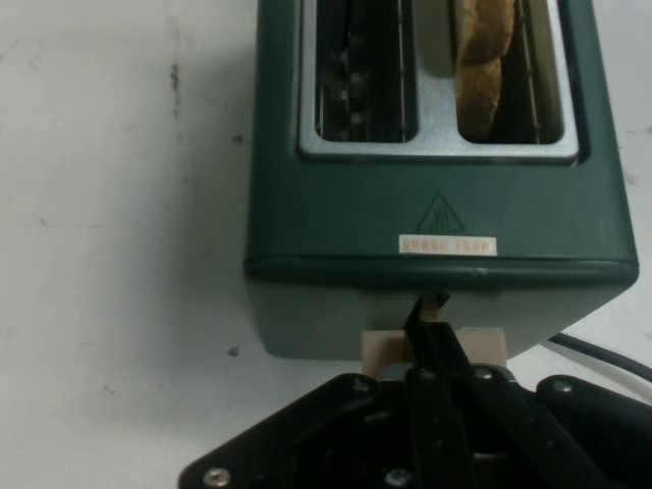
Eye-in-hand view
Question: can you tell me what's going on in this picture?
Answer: a black robot gripper is at the end of a dark green two-slot toaster on a white surface, with something brown and bread-like in one slot.

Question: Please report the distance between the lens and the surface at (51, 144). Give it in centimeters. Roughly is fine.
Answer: 38

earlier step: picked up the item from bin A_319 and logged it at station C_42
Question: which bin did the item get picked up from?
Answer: it was picked up from bin A_319.

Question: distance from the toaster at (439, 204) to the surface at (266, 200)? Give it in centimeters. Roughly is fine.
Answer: 6

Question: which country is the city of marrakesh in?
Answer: marrakesh is in morocco.

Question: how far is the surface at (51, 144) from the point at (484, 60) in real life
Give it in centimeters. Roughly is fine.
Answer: 28

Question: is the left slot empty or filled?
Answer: it looks empty

